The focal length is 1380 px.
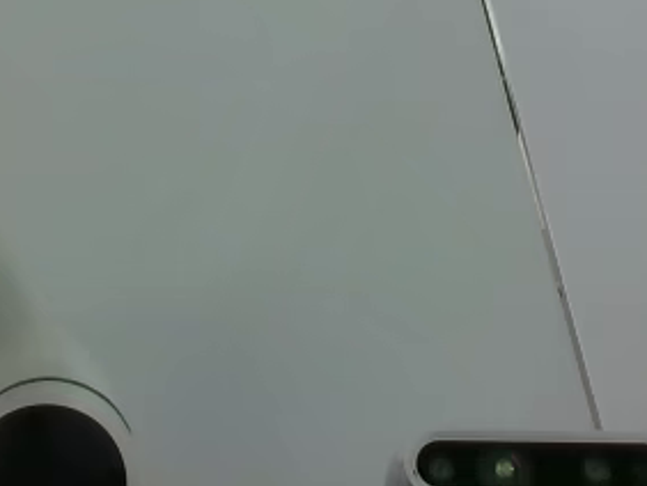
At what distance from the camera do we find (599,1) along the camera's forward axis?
2.722 ft

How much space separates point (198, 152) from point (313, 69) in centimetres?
8.4

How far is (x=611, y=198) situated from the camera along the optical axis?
2.698 ft

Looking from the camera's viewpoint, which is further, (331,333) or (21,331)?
(331,333)

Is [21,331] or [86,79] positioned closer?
[21,331]

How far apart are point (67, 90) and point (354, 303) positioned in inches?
8.33

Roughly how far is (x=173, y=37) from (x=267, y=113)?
0.072 metres

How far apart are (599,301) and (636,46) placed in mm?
150

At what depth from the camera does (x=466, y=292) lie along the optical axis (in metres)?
0.816

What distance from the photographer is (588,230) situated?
82.1 cm

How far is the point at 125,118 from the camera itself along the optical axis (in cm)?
81.5

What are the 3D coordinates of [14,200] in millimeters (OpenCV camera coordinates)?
(-181, -25, 805)

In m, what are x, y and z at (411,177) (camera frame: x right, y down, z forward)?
(0.052, -0.038, 0.820)

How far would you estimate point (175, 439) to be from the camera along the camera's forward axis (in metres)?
0.802

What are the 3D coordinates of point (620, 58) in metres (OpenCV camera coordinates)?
(0.172, -0.108, 0.828)

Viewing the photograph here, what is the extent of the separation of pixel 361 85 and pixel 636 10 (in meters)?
0.165

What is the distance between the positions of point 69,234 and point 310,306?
0.147m

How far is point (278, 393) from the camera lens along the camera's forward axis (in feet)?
2.648

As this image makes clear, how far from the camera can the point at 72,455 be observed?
1.646 ft

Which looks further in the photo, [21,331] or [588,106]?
[588,106]

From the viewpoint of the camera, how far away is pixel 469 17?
32.59 inches
